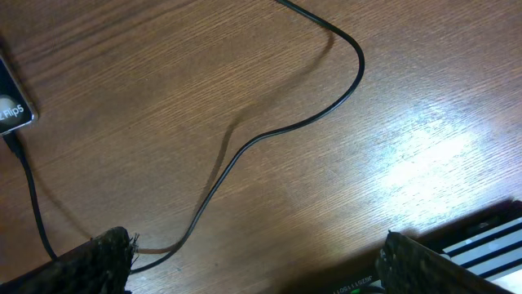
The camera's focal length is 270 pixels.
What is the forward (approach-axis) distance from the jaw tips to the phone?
16.9 cm forward.
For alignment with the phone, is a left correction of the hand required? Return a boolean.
true
